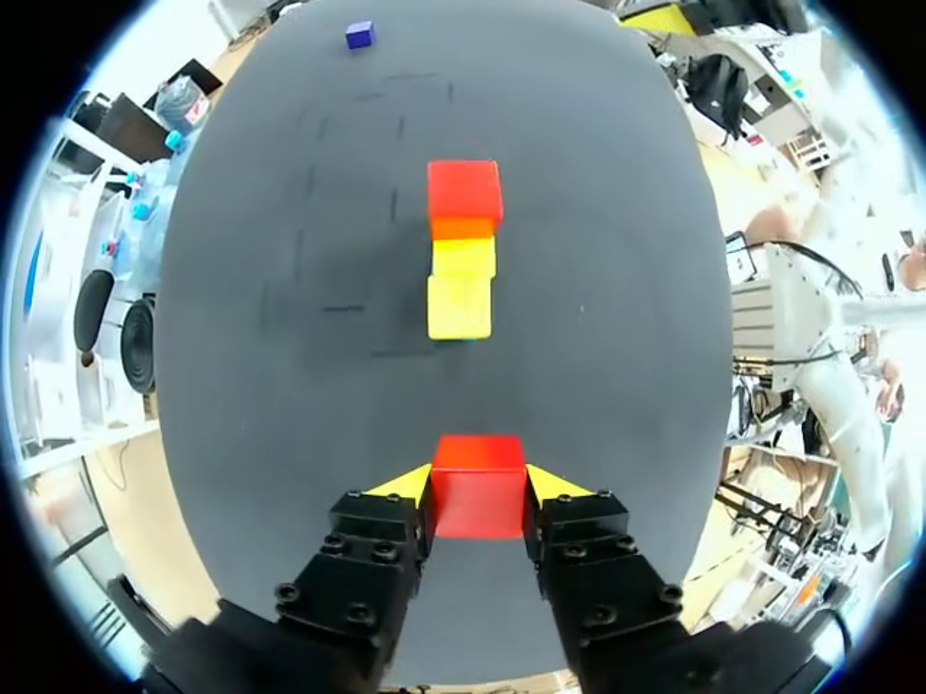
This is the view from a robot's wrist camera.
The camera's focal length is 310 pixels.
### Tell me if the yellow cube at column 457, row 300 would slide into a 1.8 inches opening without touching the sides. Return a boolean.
true

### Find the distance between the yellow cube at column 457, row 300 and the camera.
5.8 inches

